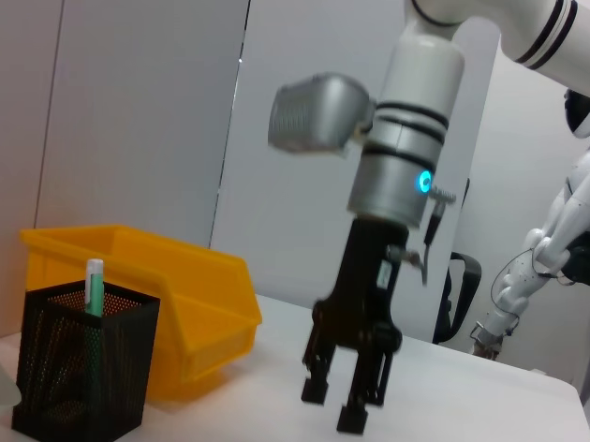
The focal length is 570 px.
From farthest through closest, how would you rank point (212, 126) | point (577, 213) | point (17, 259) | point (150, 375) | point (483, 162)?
point (483, 162)
point (577, 213)
point (212, 126)
point (17, 259)
point (150, 375)

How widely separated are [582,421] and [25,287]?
2.101 feet

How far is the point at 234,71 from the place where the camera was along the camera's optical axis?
3.093 feet

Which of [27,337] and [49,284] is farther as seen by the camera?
[49,284]

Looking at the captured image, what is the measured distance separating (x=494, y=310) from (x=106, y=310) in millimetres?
1772

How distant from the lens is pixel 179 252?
2.127 feet

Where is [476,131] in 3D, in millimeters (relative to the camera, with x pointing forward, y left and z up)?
(877, -275, 136)

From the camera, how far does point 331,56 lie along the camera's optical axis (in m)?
0.916

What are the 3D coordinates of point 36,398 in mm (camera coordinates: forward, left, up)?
(424, 192, -132)

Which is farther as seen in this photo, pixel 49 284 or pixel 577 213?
pixel 577 213

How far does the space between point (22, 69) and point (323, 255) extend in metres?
0.539

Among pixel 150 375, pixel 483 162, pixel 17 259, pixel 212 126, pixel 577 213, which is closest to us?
pixel 150 375

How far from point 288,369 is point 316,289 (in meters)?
0.307

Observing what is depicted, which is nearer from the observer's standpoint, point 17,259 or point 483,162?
point 17,259

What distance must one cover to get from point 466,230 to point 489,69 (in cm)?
174.3

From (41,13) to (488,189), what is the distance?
87.16 inches

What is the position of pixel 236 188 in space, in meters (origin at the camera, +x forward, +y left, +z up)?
(0.977, 0.101, 0.056)

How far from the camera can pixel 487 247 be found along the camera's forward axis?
2.506m

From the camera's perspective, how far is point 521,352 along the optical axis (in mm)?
2488

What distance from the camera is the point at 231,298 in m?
0.621

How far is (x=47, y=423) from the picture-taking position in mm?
422

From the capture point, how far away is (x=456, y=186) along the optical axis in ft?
2.914

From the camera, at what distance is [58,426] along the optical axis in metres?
0.419
